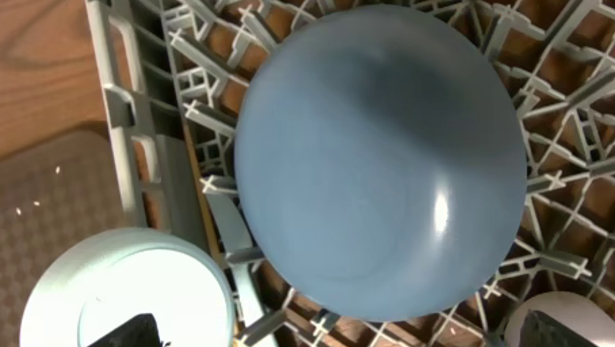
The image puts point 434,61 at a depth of 21.8 cm.
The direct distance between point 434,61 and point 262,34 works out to 15.6 cm.
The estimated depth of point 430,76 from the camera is 21.5 cm.
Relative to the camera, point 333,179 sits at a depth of 23.8 cm.
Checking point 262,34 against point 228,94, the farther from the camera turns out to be point 228,94.
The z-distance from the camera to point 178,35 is 31.9 cm.
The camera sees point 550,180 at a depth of 25.2 cm.
